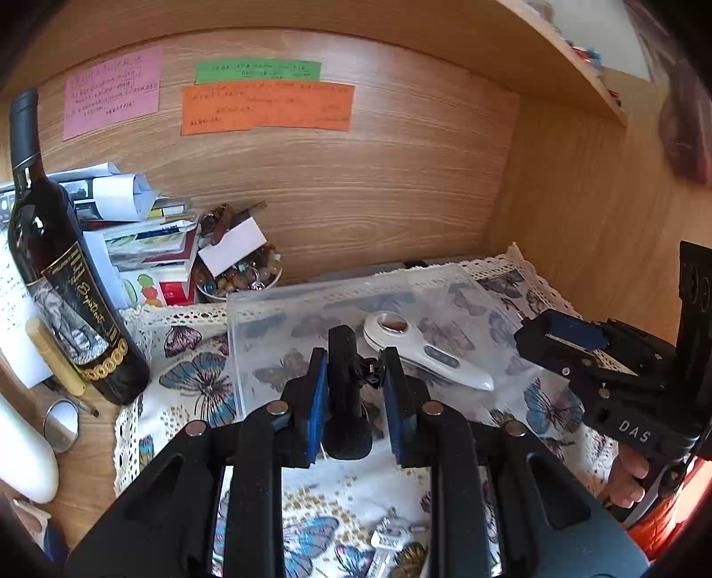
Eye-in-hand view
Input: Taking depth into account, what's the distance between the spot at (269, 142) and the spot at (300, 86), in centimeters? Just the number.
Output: 7.9
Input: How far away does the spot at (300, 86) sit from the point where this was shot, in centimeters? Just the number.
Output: 24.9
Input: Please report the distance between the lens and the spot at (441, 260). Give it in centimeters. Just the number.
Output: 44.2
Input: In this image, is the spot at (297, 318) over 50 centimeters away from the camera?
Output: Nope.
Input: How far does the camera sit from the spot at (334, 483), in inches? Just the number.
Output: 6.6
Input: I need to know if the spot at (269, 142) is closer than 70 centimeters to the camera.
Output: Yep.
